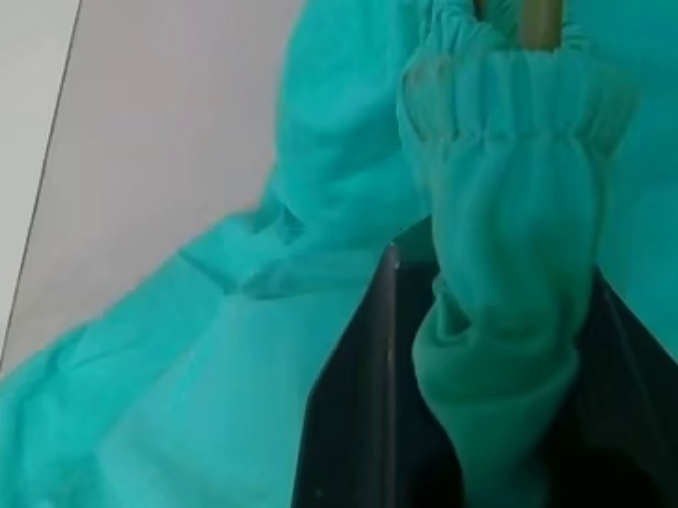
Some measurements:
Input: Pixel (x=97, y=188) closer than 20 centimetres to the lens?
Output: No.
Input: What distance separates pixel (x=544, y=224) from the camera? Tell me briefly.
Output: It's 6 centimetres away.
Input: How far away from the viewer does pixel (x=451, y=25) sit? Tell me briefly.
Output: Approximately 7 centimetres.
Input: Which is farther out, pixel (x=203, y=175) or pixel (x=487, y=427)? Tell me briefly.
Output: It would be pixel (x=203, y=175).
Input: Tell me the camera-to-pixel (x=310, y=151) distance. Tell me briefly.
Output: Approximately 23 centimetres.
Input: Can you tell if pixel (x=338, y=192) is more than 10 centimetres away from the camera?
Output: Yes.
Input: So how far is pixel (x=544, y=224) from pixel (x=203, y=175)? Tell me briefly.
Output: That's roughly 23 centimetres.
